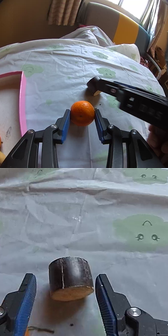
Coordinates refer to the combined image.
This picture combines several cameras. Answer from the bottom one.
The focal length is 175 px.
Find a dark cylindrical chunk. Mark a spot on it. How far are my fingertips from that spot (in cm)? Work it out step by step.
Where the fingertips would meet: pixel (66, 280), depth ≈ 12.9 cm
Dark cylindrical chunk: pixel (70, 278), depth ≈ 12.5 cm
Forward = object depth - fingertip depth = 12.5 - 12.9 = -0.4 cm
Right of the fingertips ≈ 0.3 cm
Down from the fingertips ≈ -0.3 cm
Total distance = √(forward² + right² + down²) = √((-0.4)² + 0.3² + (-0.3)²) = 0.6 cm
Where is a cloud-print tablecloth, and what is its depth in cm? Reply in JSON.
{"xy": [151, 275], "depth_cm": 13.4}
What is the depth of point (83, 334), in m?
0.125
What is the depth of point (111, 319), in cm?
7.5
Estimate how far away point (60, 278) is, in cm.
12.7
